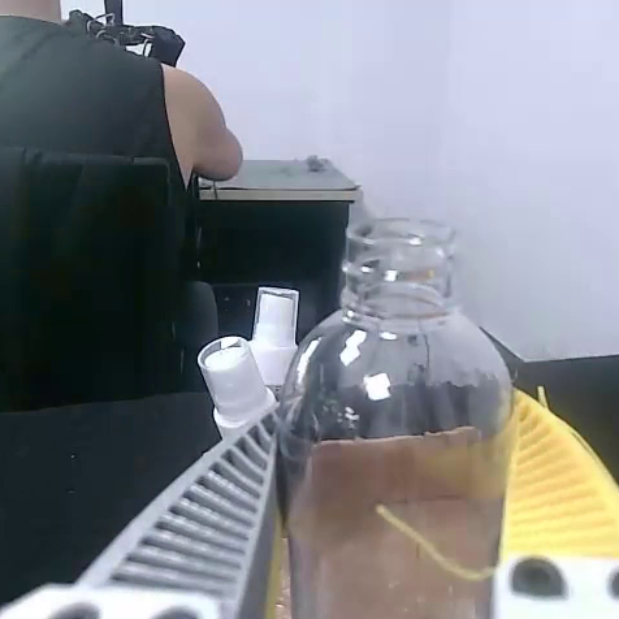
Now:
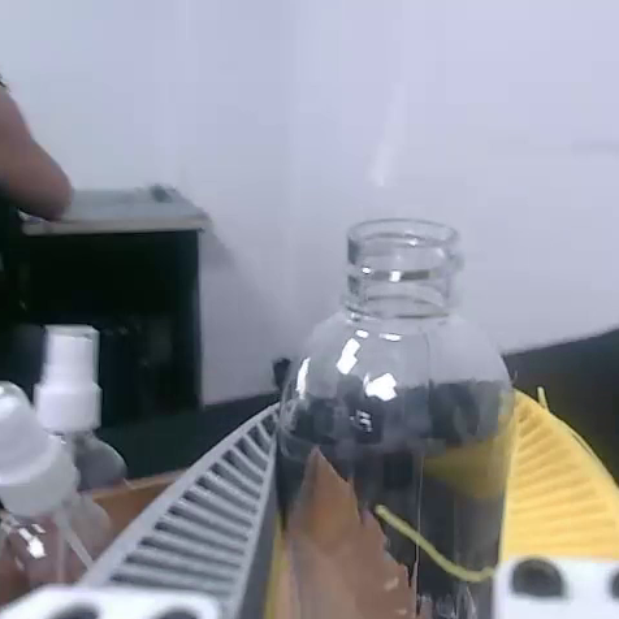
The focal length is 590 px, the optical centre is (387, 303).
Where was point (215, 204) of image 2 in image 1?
[365, 176]
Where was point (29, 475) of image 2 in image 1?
[247, 422]
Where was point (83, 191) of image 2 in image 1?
[249, 161]
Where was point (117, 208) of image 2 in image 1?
[278, 177]
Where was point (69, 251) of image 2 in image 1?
[235, 216]
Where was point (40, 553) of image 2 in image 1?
hidden
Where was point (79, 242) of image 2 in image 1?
[244, 207]
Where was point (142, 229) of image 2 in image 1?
[299, 198]
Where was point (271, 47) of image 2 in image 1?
[431, 17]
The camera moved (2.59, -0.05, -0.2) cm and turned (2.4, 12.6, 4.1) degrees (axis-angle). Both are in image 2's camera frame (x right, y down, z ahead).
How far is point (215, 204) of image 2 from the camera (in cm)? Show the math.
In image 1: (365, 176)
Lens distortion: small
Without the rotation = (365, 176) rotated by (-2.4, -12.6, -4.1) degrees = (224, 204)
Disparity in x = 224 − 215 = 9 px, too small to triangulate
Depth by eye ≈ 170.3 cm
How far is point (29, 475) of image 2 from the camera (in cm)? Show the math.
In image 1: (247, 422)
Lens distortion: small
Without the rotation = (247, 422) rotated by (-2.4, -12.6, -4.1) degrees = (109, 474)
Disparity in x = 109 − 29 = 80 px
Pixels from centre = 109 − 387 = -278 px
Depth = (focal length × move right − pixels from centre × move ahead) / disparity = (590 × 2.59 − (-278) × (-0.2)) / 80 = (1528.1 − 55.6) / 80 = 1472.5 / 80 = 18.4 cm
